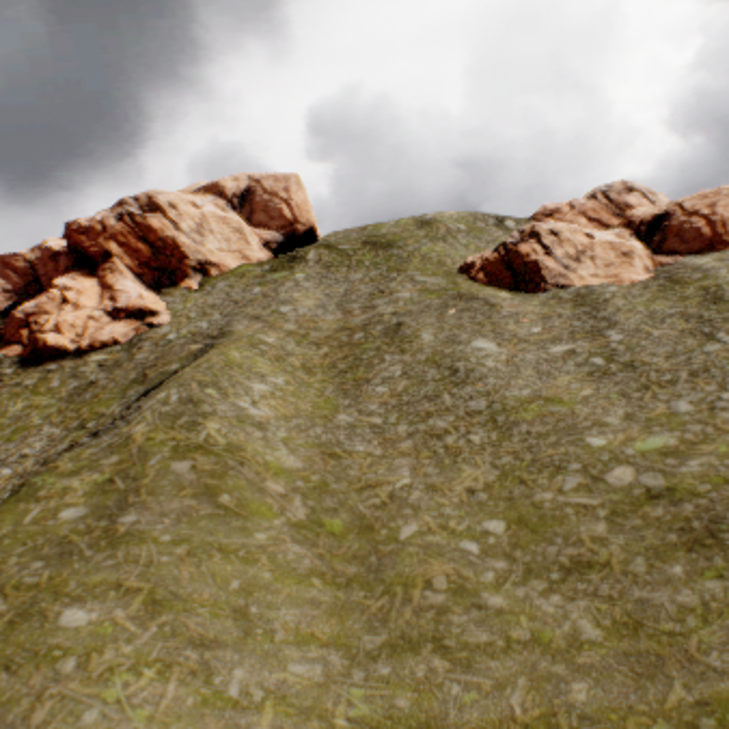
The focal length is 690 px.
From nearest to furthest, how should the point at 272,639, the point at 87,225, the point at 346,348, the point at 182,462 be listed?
1. the point at 272,639
2. the point at 182,462
3. the point at 346,348
4. the point at 87,225

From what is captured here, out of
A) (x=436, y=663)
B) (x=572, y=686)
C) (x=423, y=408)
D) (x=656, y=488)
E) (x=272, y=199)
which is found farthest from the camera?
(x=272, y=199)

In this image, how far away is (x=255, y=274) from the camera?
236ft

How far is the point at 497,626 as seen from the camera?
21826 mm

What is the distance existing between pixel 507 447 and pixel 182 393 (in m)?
17.8

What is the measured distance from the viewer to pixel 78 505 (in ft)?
101

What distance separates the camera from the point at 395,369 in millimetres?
44032

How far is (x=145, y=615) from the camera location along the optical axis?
23.0 m

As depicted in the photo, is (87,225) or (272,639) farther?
(87,225)

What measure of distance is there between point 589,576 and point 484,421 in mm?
13122

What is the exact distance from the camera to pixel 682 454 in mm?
27373

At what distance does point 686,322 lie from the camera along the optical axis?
39283mm

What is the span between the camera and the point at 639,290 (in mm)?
47989

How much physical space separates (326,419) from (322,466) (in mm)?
5557

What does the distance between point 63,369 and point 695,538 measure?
5356 centimetres

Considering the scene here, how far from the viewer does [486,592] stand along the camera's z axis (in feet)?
77.3

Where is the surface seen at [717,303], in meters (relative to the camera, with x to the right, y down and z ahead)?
(22.20, -3.86, 40.69)

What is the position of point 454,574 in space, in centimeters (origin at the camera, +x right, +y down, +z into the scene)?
(332, 752, 2479)

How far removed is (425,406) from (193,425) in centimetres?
1211

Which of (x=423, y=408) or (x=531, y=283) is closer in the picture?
(x=423, y=408)

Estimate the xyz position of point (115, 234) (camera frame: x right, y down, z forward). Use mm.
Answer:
(-24142, -13041, 71980)

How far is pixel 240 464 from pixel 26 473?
20829mm

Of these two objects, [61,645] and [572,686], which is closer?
[572,686]
